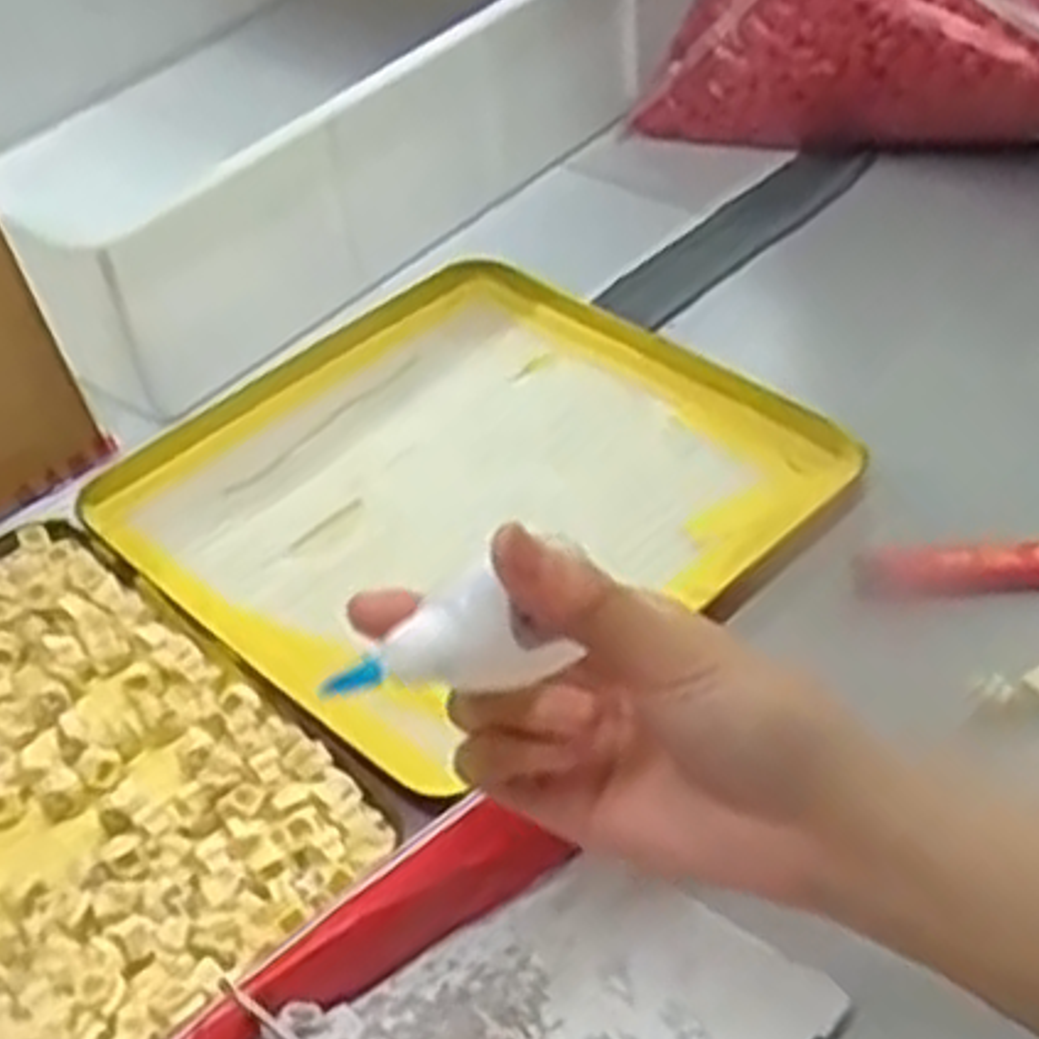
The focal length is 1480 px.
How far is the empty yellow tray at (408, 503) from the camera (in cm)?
60.7
